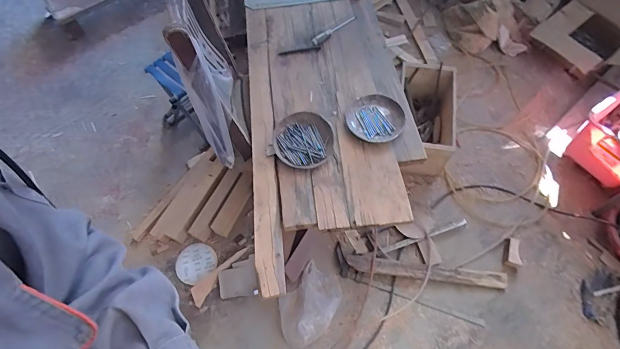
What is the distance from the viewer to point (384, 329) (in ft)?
4.409

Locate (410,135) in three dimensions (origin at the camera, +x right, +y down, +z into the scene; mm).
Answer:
(322, -127, 1177)

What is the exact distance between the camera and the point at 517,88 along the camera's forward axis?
1809mm

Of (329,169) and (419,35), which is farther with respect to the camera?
(419,35)

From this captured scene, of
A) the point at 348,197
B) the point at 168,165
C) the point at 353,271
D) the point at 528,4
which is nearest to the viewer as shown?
the point at 348,197

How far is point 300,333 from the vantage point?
50.95 inches

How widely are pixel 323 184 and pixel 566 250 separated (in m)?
1.039

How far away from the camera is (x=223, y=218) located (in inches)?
59.16

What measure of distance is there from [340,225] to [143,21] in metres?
1.705

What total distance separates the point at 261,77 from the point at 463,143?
3.186 ft

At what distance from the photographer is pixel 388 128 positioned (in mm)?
1196

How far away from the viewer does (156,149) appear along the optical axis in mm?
1717

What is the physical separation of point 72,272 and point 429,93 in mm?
1573

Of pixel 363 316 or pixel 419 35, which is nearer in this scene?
pixel 363 316

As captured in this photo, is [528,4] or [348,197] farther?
[528,4]

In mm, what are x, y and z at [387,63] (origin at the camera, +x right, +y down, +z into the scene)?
(279, -401, 1318)

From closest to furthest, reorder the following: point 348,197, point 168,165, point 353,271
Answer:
point 348,197, point 353,271, point 168,165

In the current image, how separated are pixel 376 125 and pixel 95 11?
1777mm

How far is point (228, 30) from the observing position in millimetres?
1962

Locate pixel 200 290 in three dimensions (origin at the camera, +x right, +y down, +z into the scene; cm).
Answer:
(-42.4, 45.0, 142.6)

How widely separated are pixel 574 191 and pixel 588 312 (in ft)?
1.682

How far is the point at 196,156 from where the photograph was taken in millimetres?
1657

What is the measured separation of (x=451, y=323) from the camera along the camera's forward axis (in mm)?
1355
